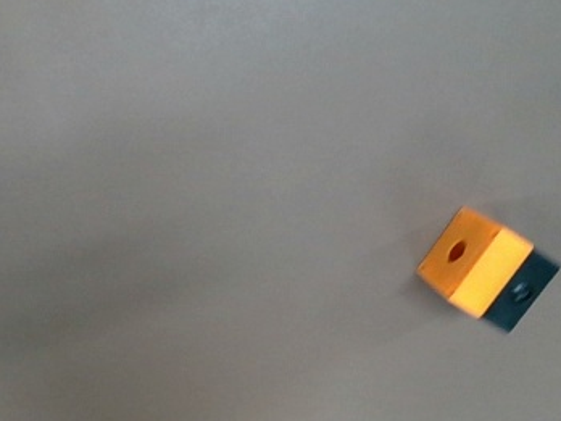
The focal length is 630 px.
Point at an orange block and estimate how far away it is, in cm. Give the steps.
Location: (479, 255)
Edge pixels: (446, 297), (500, 225)
Size in the image = √((500 − 446)² + (297 − 225)²) = 90 px
True size ≈ 7.2 cm
Distance from the camera = focal length × true size / size in the image = 630 × 7.2 / 90 = 50.4 cm
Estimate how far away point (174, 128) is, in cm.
52.8
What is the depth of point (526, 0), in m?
0.51
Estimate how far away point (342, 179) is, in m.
0.55
